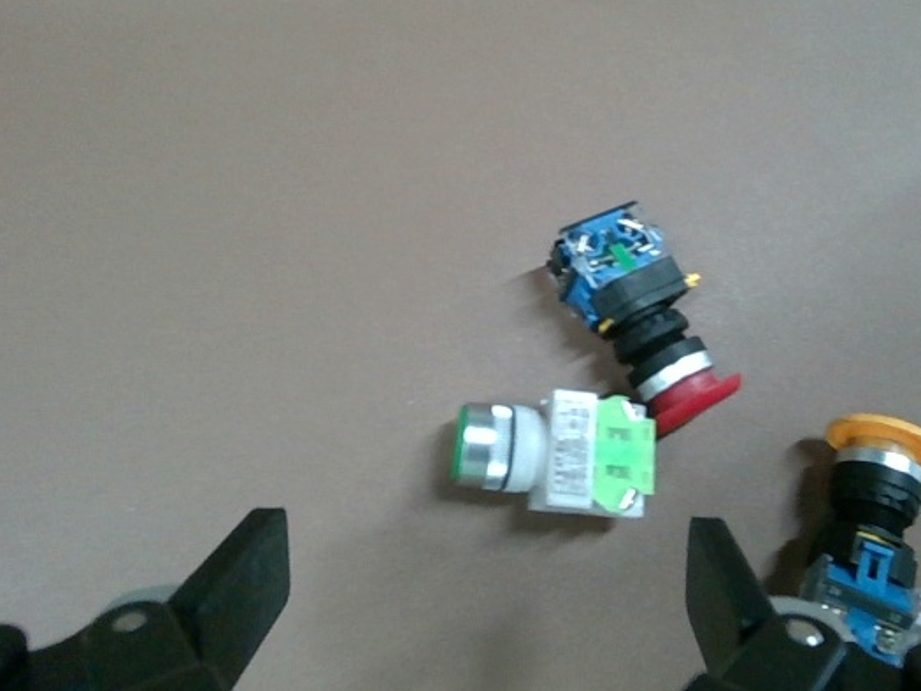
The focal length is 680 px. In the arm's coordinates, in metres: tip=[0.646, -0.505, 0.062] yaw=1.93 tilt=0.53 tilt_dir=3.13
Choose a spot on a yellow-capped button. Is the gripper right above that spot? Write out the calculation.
Yellow-capped button: at (874, 512)
Where the gripper would land: (462, 566)
Error right in the image ≈ 0.130 m
Error up in the image ≈ 0.014 m
Image right, in the arm's axes = (cos(yaw), sin(yaw)) = (cos(1.93), sin(1.93)) = (-0.352, 0.936)
Image up, in the arm's axes = (-sin(yaw), cos(yaw)) = (-0.936, -0.352)
Move = error right × image right + error up × image up = 0.130 × (-0.352, 0.936) + 0.014 × (-0.936, -0.352) = (-0.059, 0.117) m
Target = tip + move = (0.646, -0.505) + (-0.059, 0.117) = (0.587, -0.388) m
Distance to move = √((-0.059)² + 0.117²) = 0.131 m
Lined up (within 0.02 m)? 0.131 ≥ 0.02, so no
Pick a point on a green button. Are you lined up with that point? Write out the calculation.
Green button: at (553, 455)
Where the gripper would land: (462, 566)
Error right in the image ≈ 0.024 m
Error up in the image ≈ 0.030 m
Image right, in the arm's axes = (cos(yaw), sin(yaw)) = (cos(1.93), sin(1.93)) = (-0.352, 0.936)
Image up, in the arm's axes = (-sin(yaw), cos(yaw)) = (-0.936, -0.352)
Move = error right × image right + error up × image up = 0.024 × (-0.352, 0.936) + 0.030 × (-0.936, -0.352) = (-0.037, 0.012) m
Target = tip + move = (0.646, -0.505) + (-0.037, 0.012) = (0.609, -0.493) m
Distance to move = √((-0.037)² + 0.012²) = 0.039 m
Lined up (within 0.02 m)? 0.039 ≥ 0.02, so no
